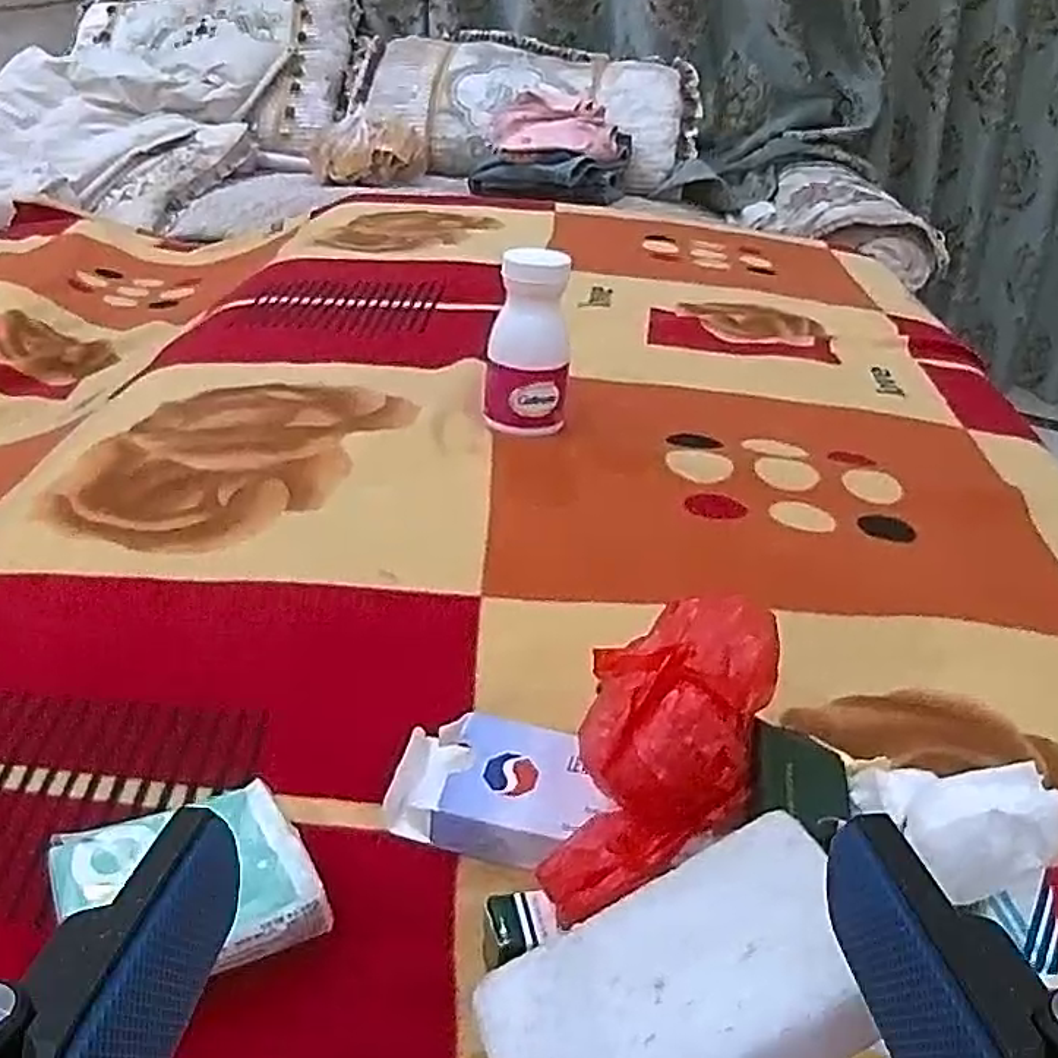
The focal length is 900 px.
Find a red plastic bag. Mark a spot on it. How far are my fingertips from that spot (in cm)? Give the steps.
Where the fingertips would meet: at (531, 835), depth: about 13.1 cm
Red plastic bag: at (678, 714), depth: about 26.2 cm
Ahead = object depth - fingertip depth = 26.2 - 13.1 = 13.1 cm
Right of the fingertips: about 4.3 cm
Down from the fingertips: about -0.1 cm
Straight-line distance = sqrt(ahead^2 + right^2 + down^2) = sqrt(13.1^2 + 4.3^2 + (-0.1)^2) = 13.8 cm
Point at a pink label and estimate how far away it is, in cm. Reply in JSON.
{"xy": [531, 363], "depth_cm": 50.5}
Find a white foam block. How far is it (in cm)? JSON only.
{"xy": [670, 1000], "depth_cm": 17.0}
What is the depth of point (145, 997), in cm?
8.0
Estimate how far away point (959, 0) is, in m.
1.55
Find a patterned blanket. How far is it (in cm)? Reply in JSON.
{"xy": [195, 656], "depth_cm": 35.1}
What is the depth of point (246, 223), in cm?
130.1
